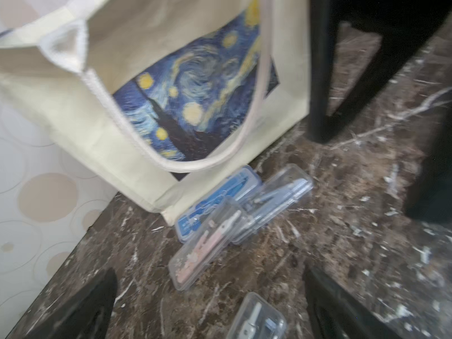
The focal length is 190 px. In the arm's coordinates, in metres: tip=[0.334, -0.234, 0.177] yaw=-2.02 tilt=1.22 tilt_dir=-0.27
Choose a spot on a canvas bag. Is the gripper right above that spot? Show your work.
Canvas bag: pixel (130, 33)
Where the gripper would land: (277, 312)
Error right in the picture ≈ -0.040 m
Error up in the picture ≈ 0.171 m
Picture right, in the arm's axes = (cos(yaw), sin(yaw)) = (cos(-2.02), sin(-2.02)) = (-0.434, -0.901)
Picture up, in the arm's axes = (-sin(yaw), cos(yaw)) = (0.901, -0.434)
Move = error right × picture right + error up × picture up = -0.040 × (-0.434, -0.901) + 0.171 × (0.901, -0.434) = (0.171, -0.038) m
Target = tip + move = (0.334, -0.234) + (0.171, -0.038) = (0.505, -0.272) m
Distance to move = √(0.171² + (-0.038)²) = 0.175 m
Lined up (within 0.02 m)? 0.175 ≥ 0.02, so no
